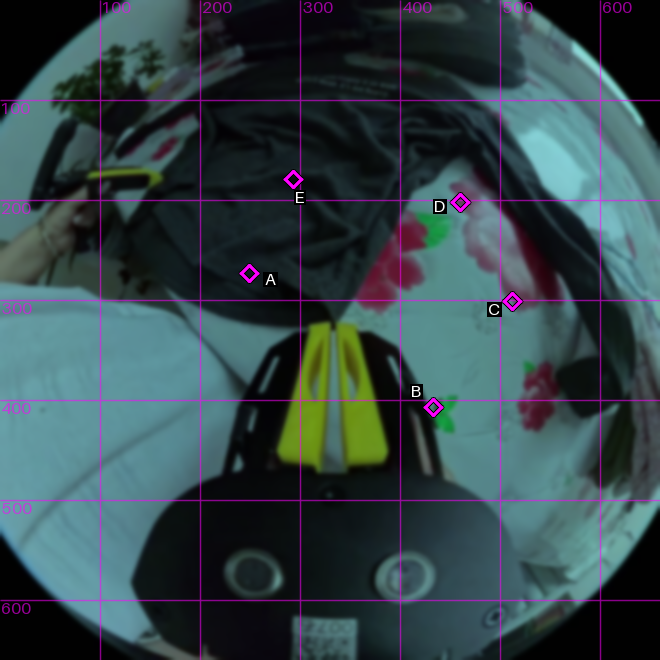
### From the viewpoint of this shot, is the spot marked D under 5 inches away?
No

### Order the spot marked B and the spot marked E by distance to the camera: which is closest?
The spot marked B

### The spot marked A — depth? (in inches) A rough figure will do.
Approx. 8 inches

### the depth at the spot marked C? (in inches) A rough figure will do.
Approx. 7 inches

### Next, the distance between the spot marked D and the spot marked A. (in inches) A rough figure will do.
Approx. 10 inches

